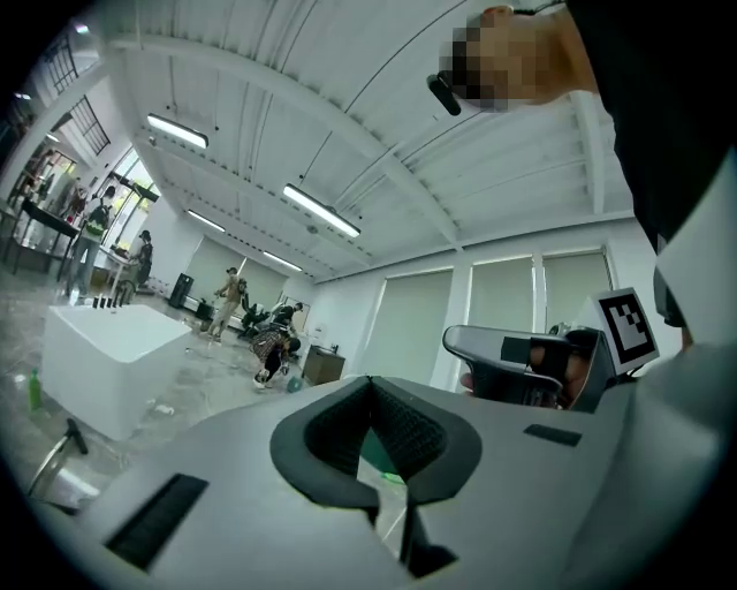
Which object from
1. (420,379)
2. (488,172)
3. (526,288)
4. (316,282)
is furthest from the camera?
(316,282)

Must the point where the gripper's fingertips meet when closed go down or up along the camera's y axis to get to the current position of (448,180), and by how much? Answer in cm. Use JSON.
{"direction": "up", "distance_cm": 126.6}

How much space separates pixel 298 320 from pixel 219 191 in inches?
169.82

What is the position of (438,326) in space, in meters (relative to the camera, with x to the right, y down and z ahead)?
(0.984, 0.494, 2.368)

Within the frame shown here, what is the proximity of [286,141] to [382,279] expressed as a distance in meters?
2.85

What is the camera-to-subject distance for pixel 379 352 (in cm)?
299.9

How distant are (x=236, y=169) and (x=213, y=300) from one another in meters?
4.44

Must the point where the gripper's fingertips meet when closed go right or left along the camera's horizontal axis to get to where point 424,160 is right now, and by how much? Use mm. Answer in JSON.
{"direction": "right", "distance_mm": 553}

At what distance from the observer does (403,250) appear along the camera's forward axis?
3.11m

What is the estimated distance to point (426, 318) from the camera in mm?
2564

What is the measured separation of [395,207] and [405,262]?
1260 mm

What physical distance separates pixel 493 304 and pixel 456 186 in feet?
4.83

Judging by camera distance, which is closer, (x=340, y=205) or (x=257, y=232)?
(x=340, y=205)

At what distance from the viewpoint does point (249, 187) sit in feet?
7.64

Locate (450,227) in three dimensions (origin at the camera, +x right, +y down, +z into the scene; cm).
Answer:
(108.1, -85.8, 211.1)

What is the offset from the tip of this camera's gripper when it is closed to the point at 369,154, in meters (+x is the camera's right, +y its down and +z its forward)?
(-0.010, -1.362, 1.299)

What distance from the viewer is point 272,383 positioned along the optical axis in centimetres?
254.0

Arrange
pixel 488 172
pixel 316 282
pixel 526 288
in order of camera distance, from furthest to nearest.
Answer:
1. pixel 316 282
2. pixel 526 288
3. pixel 488 172

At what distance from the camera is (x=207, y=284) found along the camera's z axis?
4397 mm

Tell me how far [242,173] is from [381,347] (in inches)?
150.35

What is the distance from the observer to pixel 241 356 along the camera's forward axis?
3.08 m

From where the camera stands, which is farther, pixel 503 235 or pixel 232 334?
pixel 232 334

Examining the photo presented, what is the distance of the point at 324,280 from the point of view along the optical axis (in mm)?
5525

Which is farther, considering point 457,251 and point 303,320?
point 303,320

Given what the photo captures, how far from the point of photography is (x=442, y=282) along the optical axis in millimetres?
2592

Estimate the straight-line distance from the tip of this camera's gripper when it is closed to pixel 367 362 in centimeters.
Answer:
324.0

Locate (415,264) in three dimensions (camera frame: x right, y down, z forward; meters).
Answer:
(0.835, -0.506, 3.091)
